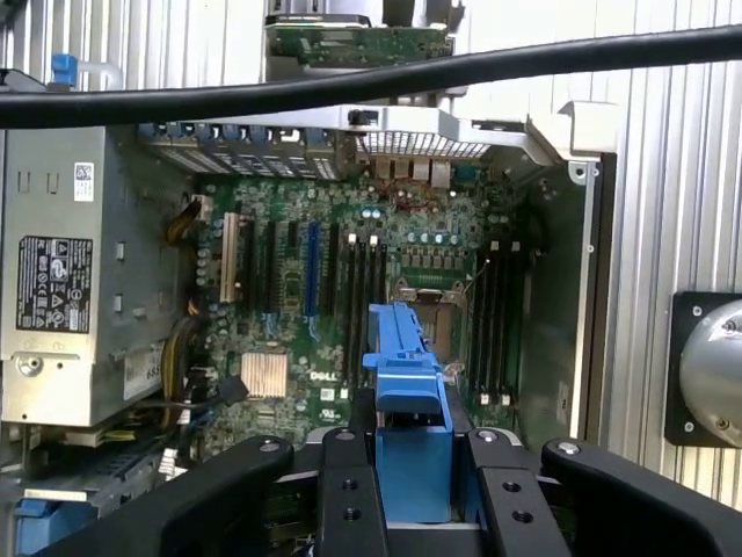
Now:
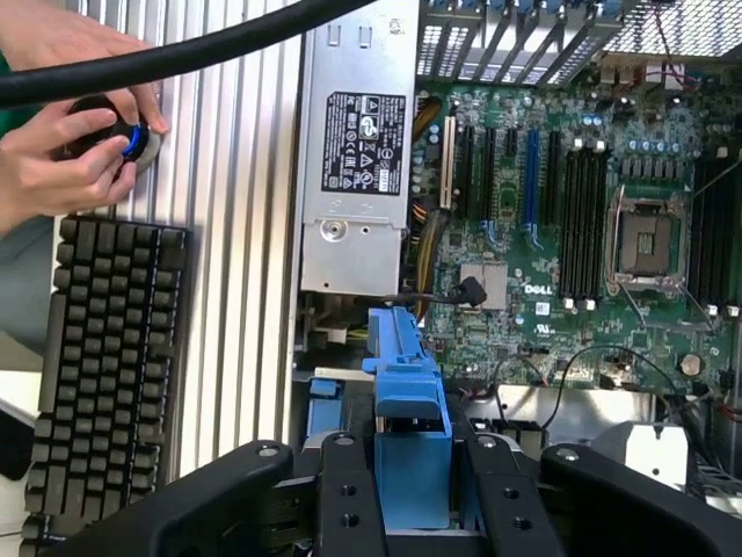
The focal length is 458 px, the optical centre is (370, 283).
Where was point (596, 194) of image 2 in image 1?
[378, 284]
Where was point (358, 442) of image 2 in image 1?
on the gripper
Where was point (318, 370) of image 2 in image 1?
[27, 491]
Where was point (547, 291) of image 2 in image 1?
[332, 378]
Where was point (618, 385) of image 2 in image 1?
hidden
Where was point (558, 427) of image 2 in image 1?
hidden
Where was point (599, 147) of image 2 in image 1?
[372, 242]
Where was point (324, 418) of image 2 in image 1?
[33, 536]
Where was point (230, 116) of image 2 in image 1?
hidden
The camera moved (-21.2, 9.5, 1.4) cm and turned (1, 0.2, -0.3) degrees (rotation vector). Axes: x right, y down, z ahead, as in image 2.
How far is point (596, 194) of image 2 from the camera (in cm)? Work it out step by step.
Same point in image 1: (378, 284)
Lens distortion: small
With the camera's turn undone = (378, 284) rotated by (-1, -0.2, 0.3) degrees = (376, 292)
Parallax in x = 376 - 596 = -220 px
Pixels from centre = 376 - 370 = 6 px
Depth = (focal length * move right - pixels from centre * move ahead) / parallax = (458 * (-21.2) - 6 * 1.4) / (-220) = (-9709.6 - 8.4) / (-220) = -9718 / (-220) = 44.2 cm
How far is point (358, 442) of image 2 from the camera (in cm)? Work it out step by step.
Same point in image 1: it moves with the camera, so can't triangulate
Depth by eye ≈ 10.9 cm
